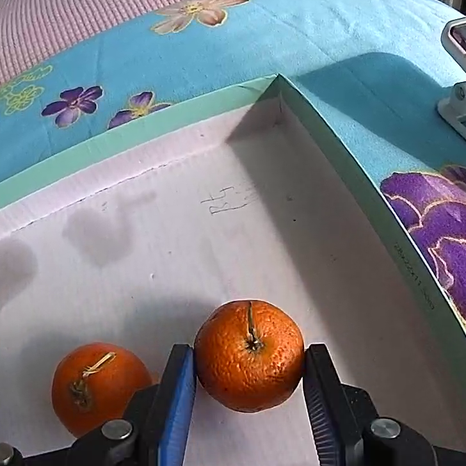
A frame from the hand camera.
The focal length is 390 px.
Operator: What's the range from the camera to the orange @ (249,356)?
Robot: Roughly 4.3 inches.
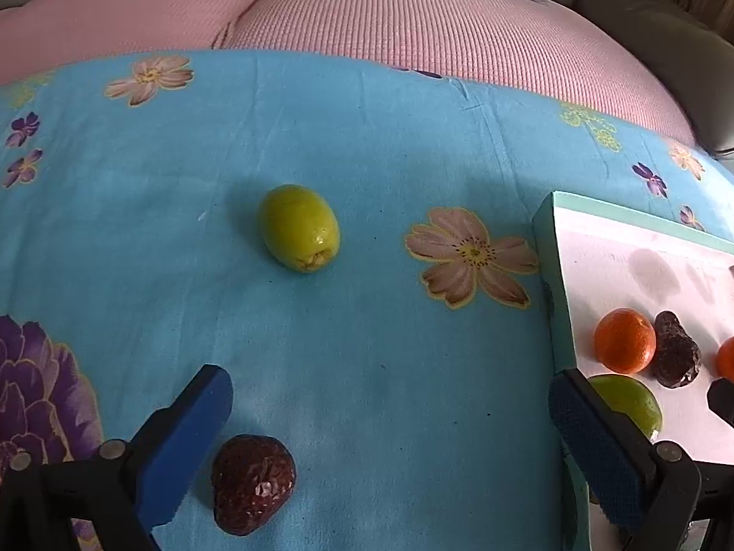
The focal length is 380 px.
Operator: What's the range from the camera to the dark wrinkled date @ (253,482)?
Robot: Roughly 4.3 inches.
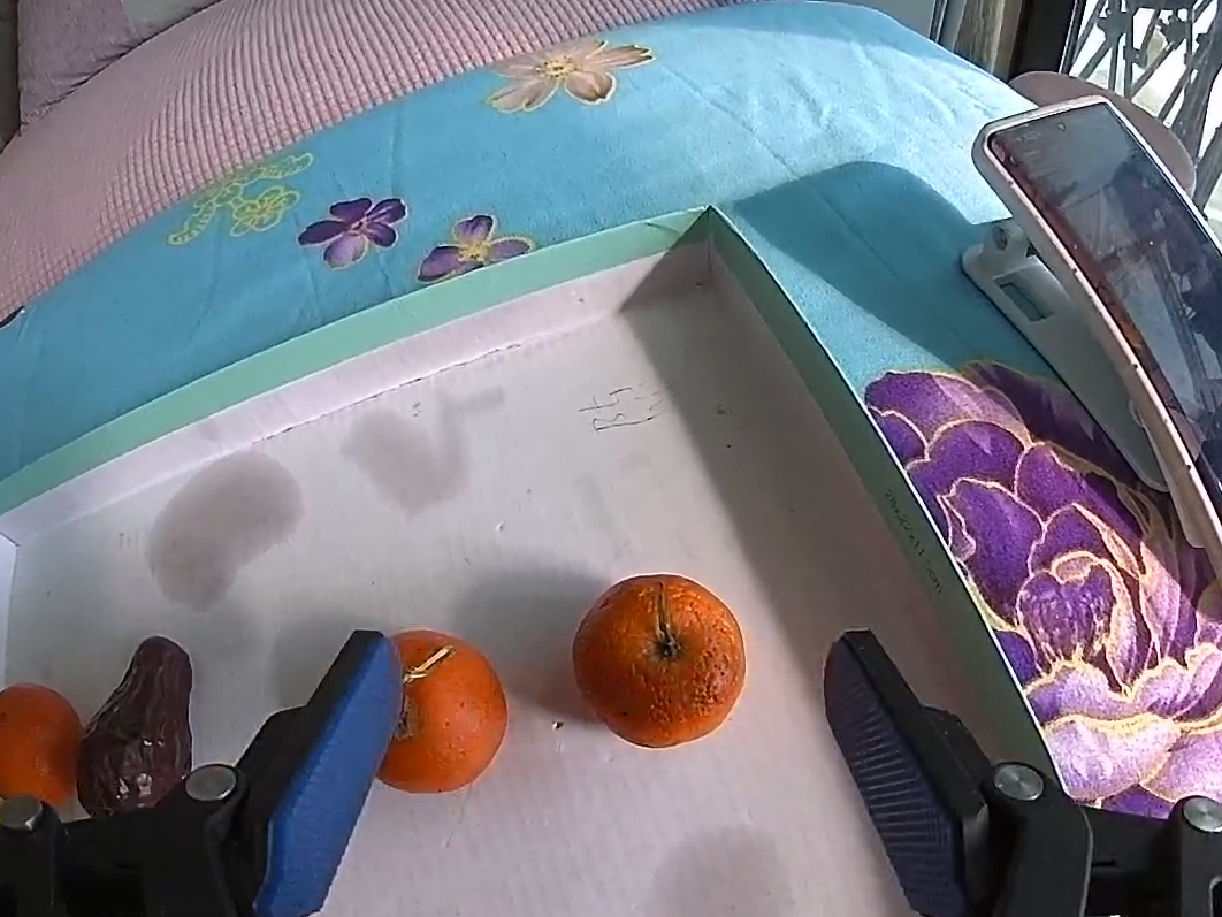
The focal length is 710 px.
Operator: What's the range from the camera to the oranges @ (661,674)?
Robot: Roughly 5.1 inches.
